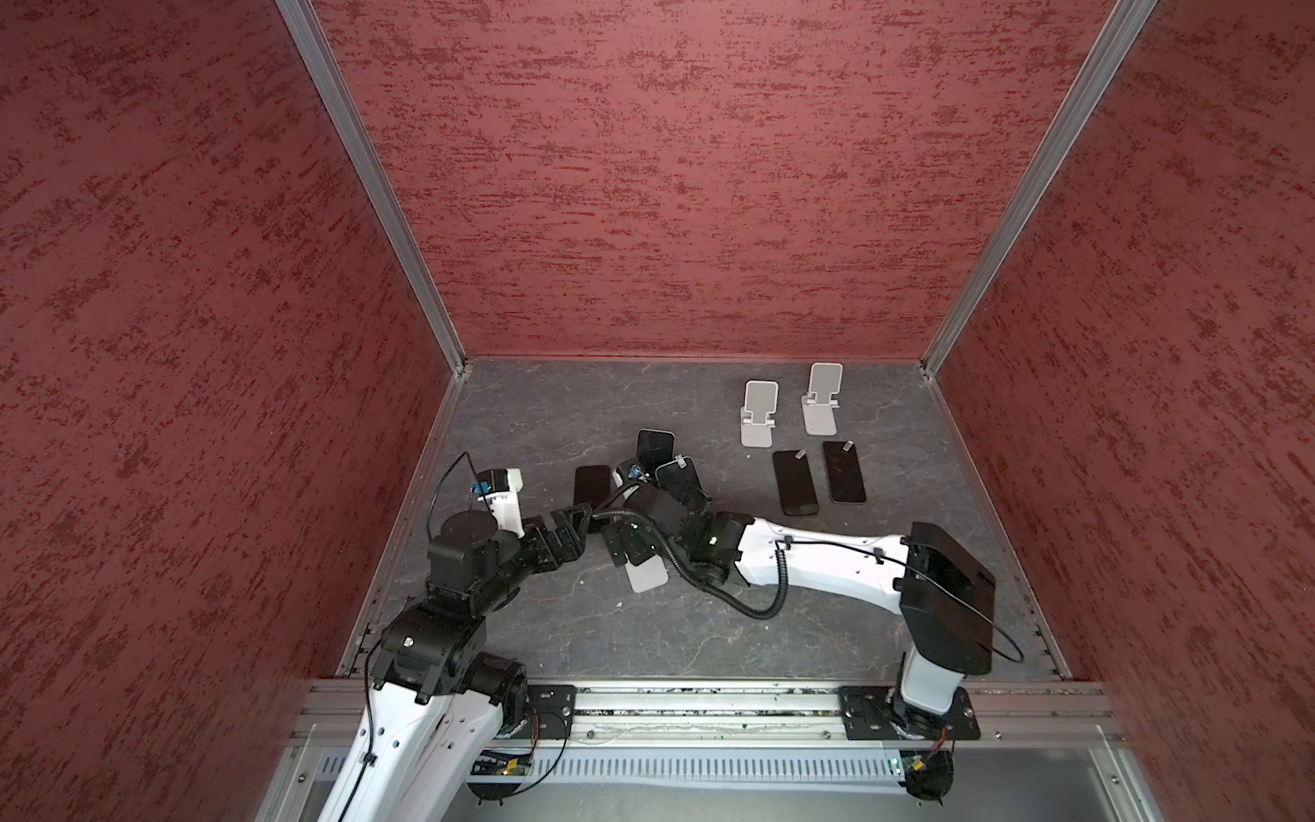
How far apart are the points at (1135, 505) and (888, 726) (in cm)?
48.5
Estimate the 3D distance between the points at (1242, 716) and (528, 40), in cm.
128.8
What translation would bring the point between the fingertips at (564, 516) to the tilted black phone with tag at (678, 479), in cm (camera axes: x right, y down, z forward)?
16.8, -3.4, 14.2
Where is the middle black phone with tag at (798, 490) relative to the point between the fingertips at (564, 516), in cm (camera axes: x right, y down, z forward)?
41.2, 0.9, 27.6
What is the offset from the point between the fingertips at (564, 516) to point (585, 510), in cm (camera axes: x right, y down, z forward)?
3.7, -1.5, -3.4
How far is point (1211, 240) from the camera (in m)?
0.621
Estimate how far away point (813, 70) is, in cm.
77.3
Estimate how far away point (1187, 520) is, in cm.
64.9
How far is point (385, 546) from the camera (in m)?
0.978
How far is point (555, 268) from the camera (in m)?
1.057
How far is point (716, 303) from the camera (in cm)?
112.0
